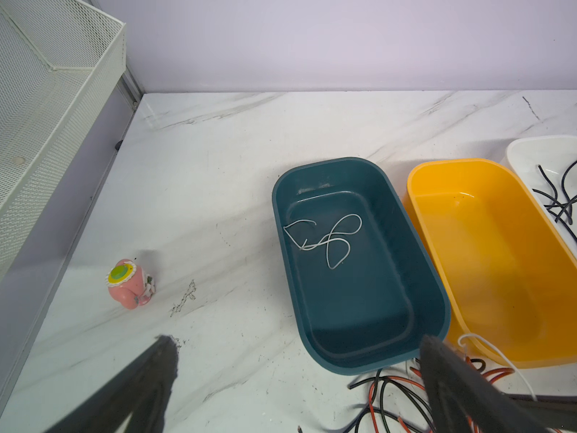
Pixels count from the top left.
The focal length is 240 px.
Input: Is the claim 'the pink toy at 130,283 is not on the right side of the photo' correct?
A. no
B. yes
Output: B.
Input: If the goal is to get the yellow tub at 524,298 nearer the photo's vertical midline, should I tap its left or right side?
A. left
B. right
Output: B.
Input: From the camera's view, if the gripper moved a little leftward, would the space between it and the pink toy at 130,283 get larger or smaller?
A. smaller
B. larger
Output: A.
